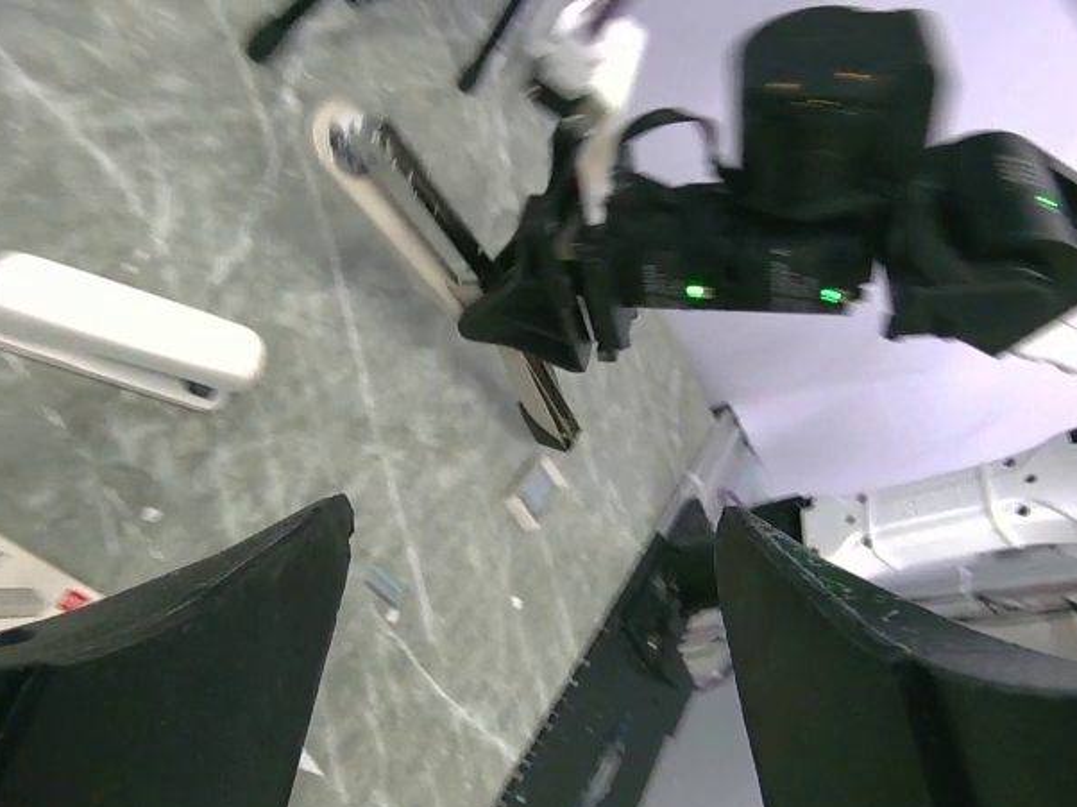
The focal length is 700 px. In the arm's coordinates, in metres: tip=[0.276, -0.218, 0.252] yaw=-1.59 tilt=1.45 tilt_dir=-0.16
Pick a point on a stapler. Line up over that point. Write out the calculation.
Stapler: at (74, 321)
Where the gripper would land: (106, 653)
Error right in the picture ≈ -0.062 m
Error up in the picture ≈ 0.113 m
Picture right, in the arm's axes = (cos(yaw), sin(yaw)) = (cos(-1.59), sin(-1.59)) = (-0.019, -1.000)
Picture up, in the arm's axes = (-sin(yaw), cos(yaw)) = (1.000, -0.019)
Move = error right * picture right + error up * picture up = -0.062 * (-0.019, -1.000) + 0.113 * (1.000, -0.019) = (0.114, 0.060) m
Target = tip + move = (0.276, -0.218) + (0.114, 0.060) = (0.390, -0.158) m
Length of the move = sqrt(0.114^2 + 0.060^2) = 0.129 m
Lined up already (within 0.02 m)? 0.129 >= 0.02, so no
